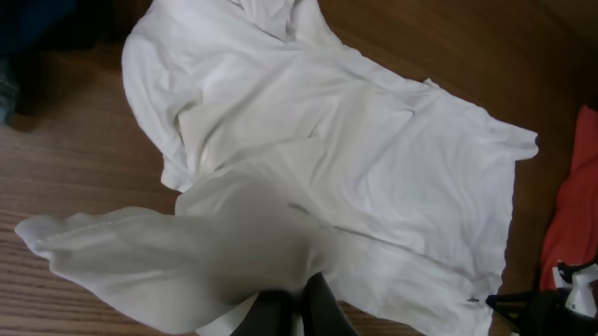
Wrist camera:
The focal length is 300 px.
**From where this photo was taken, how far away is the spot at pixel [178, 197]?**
28.4 centimeters

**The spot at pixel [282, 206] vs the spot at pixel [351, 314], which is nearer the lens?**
The spot at pixel [282, 206]

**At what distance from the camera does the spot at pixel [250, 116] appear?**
32.2 centimeters

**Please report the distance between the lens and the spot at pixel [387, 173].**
40.0 centimeters

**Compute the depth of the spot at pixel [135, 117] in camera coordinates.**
27.5 centimeters

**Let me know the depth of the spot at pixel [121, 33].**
27.0 centimeters

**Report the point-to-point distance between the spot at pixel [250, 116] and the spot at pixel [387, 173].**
19.4 centimeters

